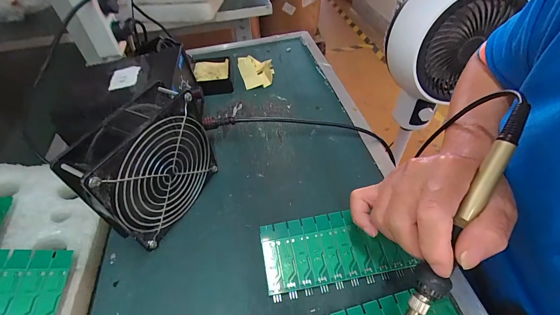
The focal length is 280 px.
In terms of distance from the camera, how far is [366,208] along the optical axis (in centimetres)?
23.7

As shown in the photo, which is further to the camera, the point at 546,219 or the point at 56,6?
the point at 56,6

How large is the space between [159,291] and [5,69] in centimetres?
66.9

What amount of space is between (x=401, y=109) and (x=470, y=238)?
2.078ft

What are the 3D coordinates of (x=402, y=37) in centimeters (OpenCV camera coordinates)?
(26.8, -26.2, 62.2)

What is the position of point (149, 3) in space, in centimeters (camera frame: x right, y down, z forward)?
(-27.9, -32.7, 60.5)

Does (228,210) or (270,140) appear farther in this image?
(270,140)

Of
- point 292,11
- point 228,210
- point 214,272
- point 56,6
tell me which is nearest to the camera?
point 214,272

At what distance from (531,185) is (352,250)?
14.9 centimetres

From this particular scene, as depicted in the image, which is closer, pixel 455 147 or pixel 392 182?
pixel 392 182

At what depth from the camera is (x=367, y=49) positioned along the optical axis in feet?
6.609

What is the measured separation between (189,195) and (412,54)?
600 mm

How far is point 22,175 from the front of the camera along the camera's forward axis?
0.297m

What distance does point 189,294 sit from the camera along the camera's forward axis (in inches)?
10.06

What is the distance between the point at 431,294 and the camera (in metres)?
0.187

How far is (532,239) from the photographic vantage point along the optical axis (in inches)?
8.58

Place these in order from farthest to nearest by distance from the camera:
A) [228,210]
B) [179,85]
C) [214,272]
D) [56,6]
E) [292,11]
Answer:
[292,11] → [56,6] → [179,85] → [228,210] → [214,272]

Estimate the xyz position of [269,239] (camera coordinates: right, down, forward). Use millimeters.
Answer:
(-10, 79, 273)

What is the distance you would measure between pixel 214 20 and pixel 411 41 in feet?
1.467

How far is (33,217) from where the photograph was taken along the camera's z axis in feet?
0.869

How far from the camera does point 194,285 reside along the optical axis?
0.260 meters

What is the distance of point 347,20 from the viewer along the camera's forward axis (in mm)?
2404

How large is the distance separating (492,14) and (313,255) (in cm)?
54.9
